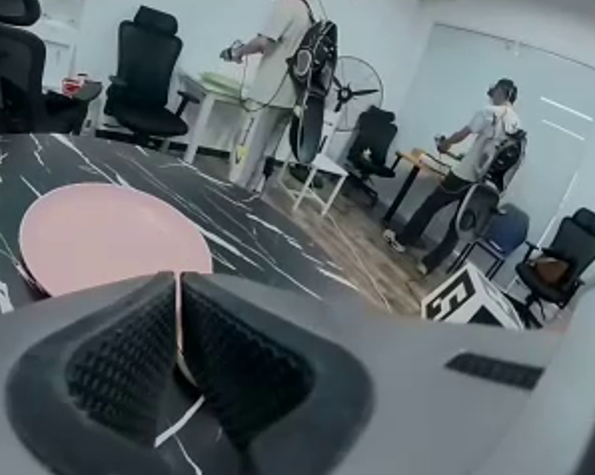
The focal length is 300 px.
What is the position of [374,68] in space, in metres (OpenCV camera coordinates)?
(1.032, -1.884, 3.376)

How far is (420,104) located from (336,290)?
12.515ft

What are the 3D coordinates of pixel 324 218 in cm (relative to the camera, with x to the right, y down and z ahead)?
(23.2, -15.9, 277.9)

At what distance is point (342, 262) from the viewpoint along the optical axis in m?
2.28

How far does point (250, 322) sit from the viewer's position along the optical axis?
8.3 centimetres

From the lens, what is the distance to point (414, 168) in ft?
10.83

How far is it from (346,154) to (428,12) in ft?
7.10

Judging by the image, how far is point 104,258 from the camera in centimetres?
33.6

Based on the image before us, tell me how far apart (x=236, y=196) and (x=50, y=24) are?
65.59 inches

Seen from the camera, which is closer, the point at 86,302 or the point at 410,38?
the point at 86,302

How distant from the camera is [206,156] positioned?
8.593ft

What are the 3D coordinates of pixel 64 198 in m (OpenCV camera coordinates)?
(-0.313, -0.034, 0.335)

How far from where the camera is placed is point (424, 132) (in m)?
3.69

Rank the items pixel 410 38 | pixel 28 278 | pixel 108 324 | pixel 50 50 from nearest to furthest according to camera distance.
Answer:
1. pixel 108 324
2. pixel 28 278
3. pixel 50 50
4. pixel 410 38

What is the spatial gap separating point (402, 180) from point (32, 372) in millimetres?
3961

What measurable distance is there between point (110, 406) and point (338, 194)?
351.6 centimetres

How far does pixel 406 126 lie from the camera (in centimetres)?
382.7

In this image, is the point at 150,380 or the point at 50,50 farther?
the point at 50,50

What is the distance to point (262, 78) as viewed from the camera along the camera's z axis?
1.63 m

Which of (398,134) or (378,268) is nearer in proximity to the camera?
(378,268)

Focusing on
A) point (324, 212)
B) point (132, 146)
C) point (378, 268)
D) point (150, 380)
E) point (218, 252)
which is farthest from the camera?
point (324, 212)

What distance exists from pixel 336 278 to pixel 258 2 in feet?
7.81

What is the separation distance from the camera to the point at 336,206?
10.327 feet
